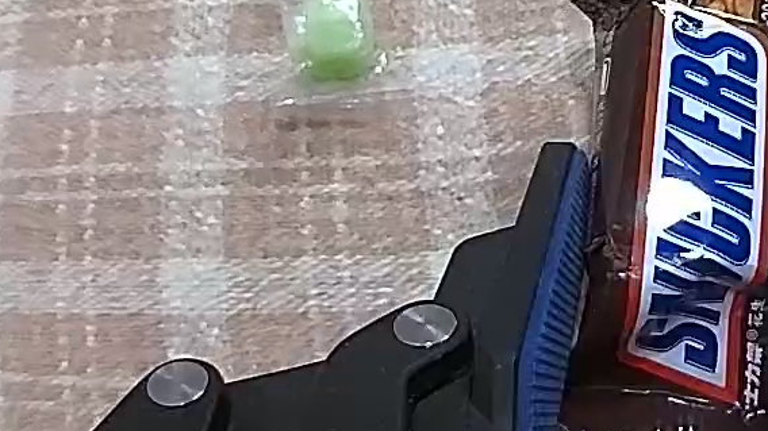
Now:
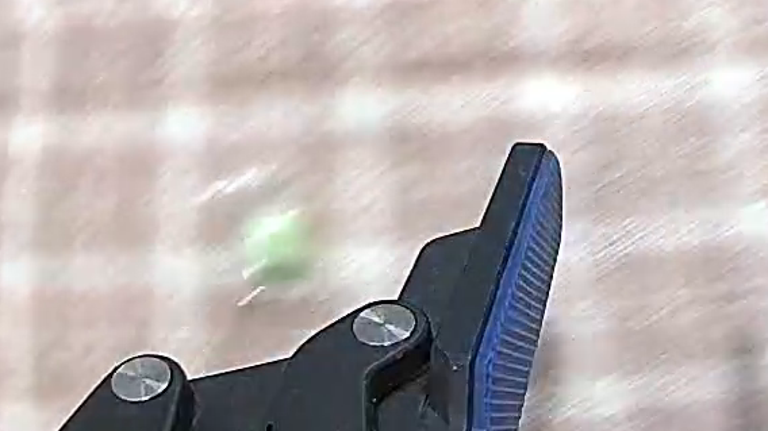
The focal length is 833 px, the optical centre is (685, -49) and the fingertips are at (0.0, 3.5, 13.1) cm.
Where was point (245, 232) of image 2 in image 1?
[289, 30]
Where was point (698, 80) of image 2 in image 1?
out of view
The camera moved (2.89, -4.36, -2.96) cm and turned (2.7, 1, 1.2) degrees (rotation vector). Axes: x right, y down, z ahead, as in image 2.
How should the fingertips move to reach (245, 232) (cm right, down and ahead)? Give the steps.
Match in image 1: (289, 30)
Lens distortion: too large to triangulate
Depth by eye ≈ 16.9 cm
Right of the camera ≈ -10.4 cm
Down from the camera ≈ 6.6 cm
Offset = (right, down, depth) - fingertips = (-10.4, 6.6, 16.9) - (0.0, 3.5, 13.1) = (-10.4, 3.1, 3.8) cm
Between the fingers? no
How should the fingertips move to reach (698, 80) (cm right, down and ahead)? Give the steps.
Match in image 1: out of view, so can't triangulate
Depth by eye ≈ 22.1 cm
Right of the camera = (x - centre x) · depth / focal length = (698 - 685) · 22.1 / 833 = 0.3 cm
Down from the camera = (y - centre y) · depth / focal length = (80 - (-49)) · 22.1 / 833 = 3.4 cm
Offset = (right, down, depth) - fingertips = (0.3, 3.4, 22.1) - (0.0, 3.5, 13.1) = (0.3, -0.1, 9.0) cm
Between the fingers? no
